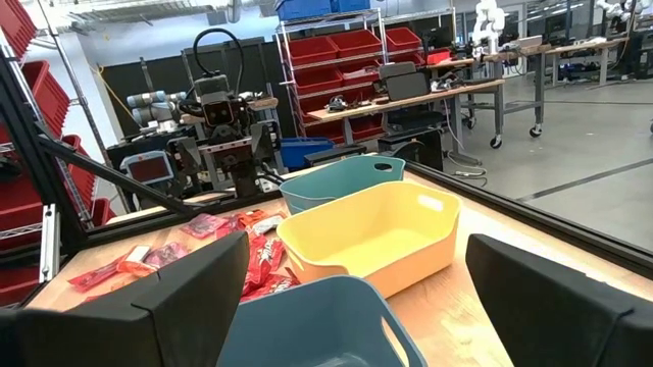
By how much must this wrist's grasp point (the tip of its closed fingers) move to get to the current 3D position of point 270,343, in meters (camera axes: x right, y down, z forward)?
(-0.048, 0.086, 0.109)

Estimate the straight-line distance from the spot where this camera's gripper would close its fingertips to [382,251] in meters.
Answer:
0.365

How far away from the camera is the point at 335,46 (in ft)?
11.763

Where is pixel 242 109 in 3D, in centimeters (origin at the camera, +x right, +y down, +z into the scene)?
(-15.9, -14.1, 61.4)

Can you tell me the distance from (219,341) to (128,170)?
2.876 m

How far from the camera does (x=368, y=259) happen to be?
0.447 m

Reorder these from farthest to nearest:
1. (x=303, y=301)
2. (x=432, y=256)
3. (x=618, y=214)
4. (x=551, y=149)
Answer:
(x=551, y=149)
(x=618, y=214)
(x=432, y=256)
(x=303, y=301)

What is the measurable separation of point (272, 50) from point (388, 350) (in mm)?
4150

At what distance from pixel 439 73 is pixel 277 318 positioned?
146.30 inches

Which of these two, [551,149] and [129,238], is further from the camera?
[551,149]

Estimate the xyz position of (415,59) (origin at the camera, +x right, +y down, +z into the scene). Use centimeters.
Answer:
(97.7, -140.3, 368.2)

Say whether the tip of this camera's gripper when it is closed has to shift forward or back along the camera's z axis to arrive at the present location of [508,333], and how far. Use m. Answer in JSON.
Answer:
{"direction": "back", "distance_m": 0.023}

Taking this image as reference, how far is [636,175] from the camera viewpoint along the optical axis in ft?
7.844

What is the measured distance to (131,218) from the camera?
2.494 ft

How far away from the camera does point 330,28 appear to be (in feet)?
12.052

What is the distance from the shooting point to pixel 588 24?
4.388 m

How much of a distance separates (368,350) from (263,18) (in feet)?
14.990

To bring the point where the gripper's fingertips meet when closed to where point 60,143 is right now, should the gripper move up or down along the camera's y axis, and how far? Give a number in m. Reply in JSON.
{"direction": "up", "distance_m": 0.099}

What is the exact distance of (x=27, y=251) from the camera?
2.221 ft

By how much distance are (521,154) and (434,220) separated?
3.350 metres

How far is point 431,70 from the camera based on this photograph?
11.311 ft

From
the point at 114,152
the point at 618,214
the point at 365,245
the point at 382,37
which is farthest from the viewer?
the point at 382,37

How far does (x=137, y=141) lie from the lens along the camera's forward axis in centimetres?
258.3

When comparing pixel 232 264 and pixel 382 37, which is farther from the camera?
pixel 382 37

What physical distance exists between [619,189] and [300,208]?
267.0 centimetres

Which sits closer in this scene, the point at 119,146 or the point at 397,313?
the point at 397,313

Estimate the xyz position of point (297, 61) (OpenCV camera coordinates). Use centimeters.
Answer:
(-32.9, -132.9, 354.9)
